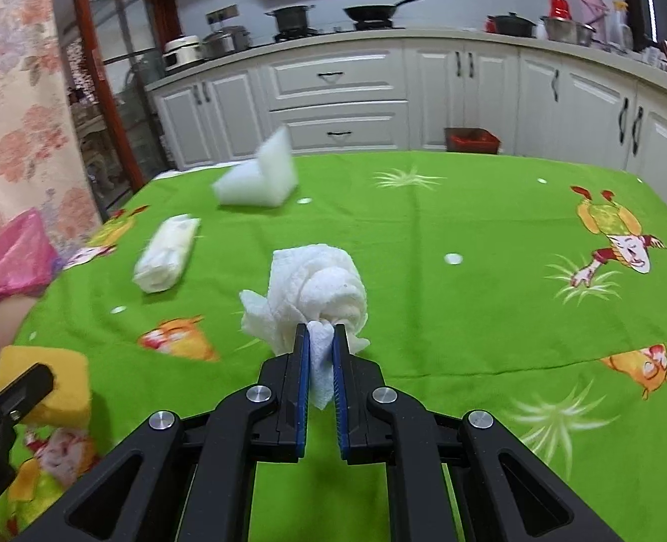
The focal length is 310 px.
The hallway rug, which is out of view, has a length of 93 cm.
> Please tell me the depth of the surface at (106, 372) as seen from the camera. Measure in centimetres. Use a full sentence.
The estimated depth of the surface at (106, 372) from the camera is 17.3cm.
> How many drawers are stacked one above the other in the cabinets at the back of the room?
There are two drawers stacked one above the other.
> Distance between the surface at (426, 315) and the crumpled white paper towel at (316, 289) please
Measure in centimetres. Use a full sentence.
The distance from the surface at (426, 315) to the crumpled white paper towel at (316, 289) is 9.3cm.
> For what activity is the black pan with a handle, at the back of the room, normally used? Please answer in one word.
Cooking
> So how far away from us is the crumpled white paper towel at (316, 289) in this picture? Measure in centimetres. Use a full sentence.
Seen from the camera, the crumpled white paper towel at (316, 289) lies at a depth of 11.8cm.
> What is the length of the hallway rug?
The hallway rug is 93 cm long.
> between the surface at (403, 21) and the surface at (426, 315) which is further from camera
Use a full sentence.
Given the surface at (403, 21) and the surface at (426, 315), the farther one from the lens is the surface at (403, 21).
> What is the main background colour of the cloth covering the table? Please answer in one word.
Green
